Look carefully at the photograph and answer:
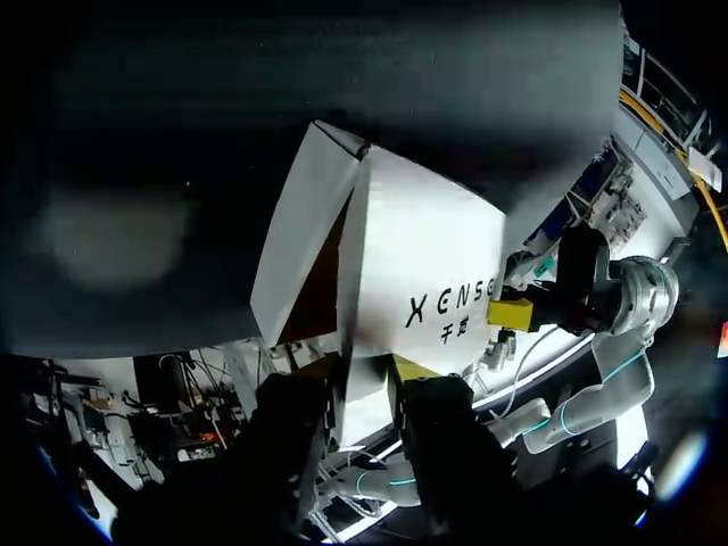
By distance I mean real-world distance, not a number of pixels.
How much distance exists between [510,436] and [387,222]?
2.255 feet

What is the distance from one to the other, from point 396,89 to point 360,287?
0.096 metres

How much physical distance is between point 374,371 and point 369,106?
12.5cm

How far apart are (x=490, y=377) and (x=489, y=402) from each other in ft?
2.455

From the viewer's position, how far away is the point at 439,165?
15.7 centimetres

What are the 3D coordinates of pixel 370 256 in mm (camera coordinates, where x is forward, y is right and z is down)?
(85, 2, -4)

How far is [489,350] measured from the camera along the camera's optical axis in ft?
4.260

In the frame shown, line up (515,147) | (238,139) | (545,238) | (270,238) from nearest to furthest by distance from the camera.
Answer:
(238,139)
(270,238)
(515,147)
(545,238)

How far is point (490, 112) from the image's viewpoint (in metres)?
0.130

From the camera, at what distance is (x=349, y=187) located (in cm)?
7.9

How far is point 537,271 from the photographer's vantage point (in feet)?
11.657

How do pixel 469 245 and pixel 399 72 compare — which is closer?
pixel 399 72

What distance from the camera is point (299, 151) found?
9.9 centimetres

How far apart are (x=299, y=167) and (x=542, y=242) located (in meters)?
4.547

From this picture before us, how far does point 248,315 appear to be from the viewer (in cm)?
18.7

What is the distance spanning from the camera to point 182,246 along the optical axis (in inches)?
3.97

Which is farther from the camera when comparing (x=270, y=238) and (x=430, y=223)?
(x=270, y=238)

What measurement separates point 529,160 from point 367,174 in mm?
256

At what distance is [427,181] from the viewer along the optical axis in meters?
0.097

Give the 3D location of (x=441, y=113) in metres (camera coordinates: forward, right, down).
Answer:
(0.118, 0.046, -0.092)

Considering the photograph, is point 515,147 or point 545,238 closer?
point 515,147

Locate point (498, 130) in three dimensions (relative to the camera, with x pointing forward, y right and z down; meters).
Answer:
(0.151, 0.109, -0.112)

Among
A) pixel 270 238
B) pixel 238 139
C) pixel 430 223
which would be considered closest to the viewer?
pixel 238 139
